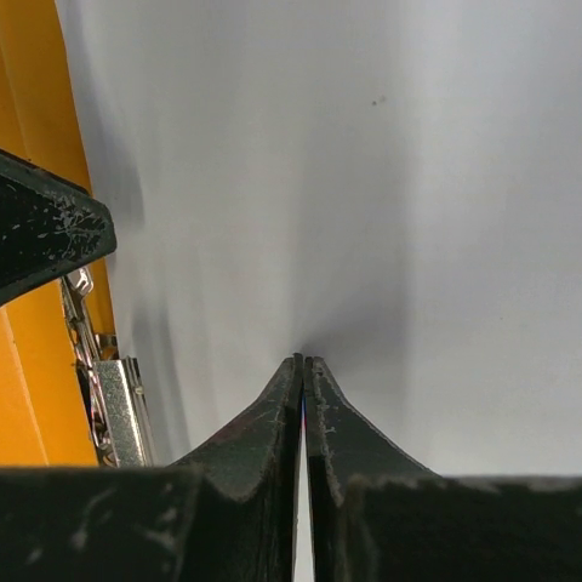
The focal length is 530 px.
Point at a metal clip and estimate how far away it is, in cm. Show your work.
Pixel: (107, 372)
Endpoints: (78, 374), (136, 361)
Size in the image = √((136 - 78)² + (374 - 361)²) = 59 px
Real size ≈ 1.7 cm
Distance = focal length · real size / size in the image = 530 · 1.7 / 59 = 15.3 cm
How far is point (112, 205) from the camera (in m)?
0.147
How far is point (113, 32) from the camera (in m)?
0.132
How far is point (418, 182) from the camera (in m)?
0.129
